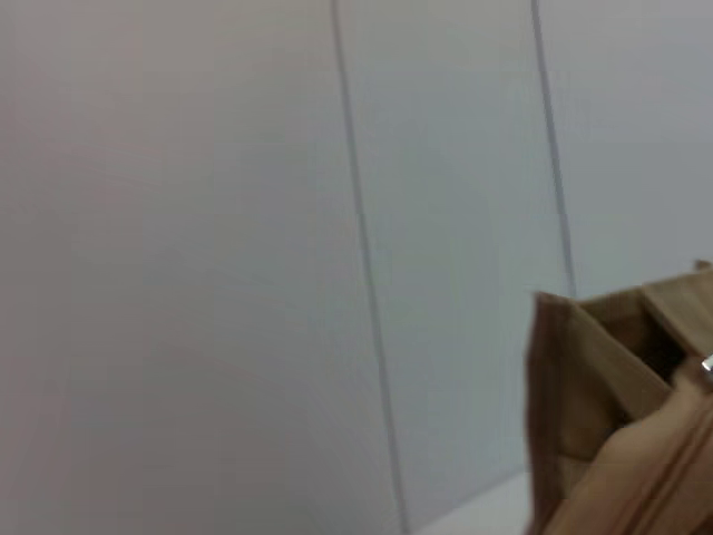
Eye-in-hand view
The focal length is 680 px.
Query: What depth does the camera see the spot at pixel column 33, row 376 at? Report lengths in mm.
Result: 398
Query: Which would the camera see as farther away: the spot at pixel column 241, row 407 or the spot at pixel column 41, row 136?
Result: spot at pixel column 241, row 407
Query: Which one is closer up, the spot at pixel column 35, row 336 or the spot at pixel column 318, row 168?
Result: spot at pixel column 35, row 336
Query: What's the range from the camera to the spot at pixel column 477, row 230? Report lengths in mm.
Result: 764
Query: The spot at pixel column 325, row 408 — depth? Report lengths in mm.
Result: 563
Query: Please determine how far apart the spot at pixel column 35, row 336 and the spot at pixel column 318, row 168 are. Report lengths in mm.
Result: 273
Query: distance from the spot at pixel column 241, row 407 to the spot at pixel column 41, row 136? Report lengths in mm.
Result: 229
